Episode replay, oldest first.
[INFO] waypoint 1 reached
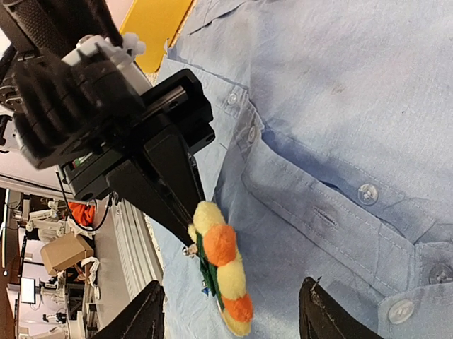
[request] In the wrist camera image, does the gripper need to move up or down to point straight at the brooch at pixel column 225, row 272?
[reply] up
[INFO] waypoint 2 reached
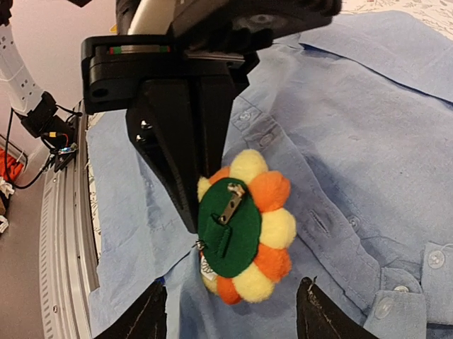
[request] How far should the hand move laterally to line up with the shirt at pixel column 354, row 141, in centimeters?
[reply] right 10.3
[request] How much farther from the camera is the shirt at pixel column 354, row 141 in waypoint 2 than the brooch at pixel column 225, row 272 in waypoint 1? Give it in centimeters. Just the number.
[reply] 9.8
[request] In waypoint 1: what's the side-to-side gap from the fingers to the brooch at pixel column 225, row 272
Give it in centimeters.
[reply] left 0.2
